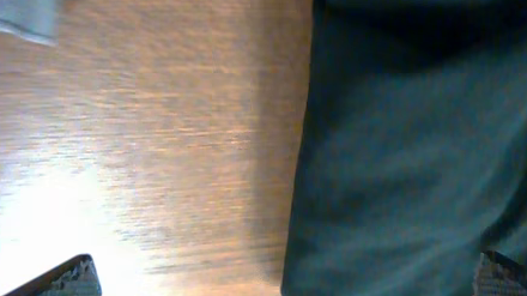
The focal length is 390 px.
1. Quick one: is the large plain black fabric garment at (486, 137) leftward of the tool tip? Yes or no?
No.
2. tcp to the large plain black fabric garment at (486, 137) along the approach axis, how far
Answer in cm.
8.4 centimetres.
